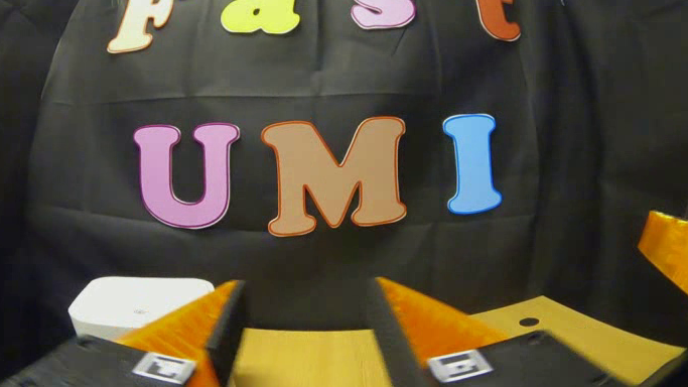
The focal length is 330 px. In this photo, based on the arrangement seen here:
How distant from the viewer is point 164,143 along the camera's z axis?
70.6 cm

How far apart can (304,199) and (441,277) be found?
0.412m

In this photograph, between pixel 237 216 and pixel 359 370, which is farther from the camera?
pixel 237 216

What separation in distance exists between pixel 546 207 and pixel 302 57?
2.510 ft

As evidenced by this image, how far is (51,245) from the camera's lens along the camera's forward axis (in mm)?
660

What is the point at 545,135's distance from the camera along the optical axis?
2.228 ft

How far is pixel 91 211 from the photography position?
27.09 inches

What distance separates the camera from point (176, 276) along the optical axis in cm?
73.3

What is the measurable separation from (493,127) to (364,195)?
37.7cm

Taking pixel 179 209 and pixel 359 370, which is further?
pixel 179 209

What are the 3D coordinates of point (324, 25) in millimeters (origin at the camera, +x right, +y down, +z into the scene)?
(-43, -495, 725)

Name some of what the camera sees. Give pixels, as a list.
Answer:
- garbage bin (139, 304)

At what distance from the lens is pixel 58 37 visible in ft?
2.021

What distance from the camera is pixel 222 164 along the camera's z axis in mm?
712

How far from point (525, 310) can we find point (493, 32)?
0.882 metres

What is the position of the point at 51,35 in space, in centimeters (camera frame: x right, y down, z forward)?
(-94.6, -51.4, 57.3)

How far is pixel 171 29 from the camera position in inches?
27.53
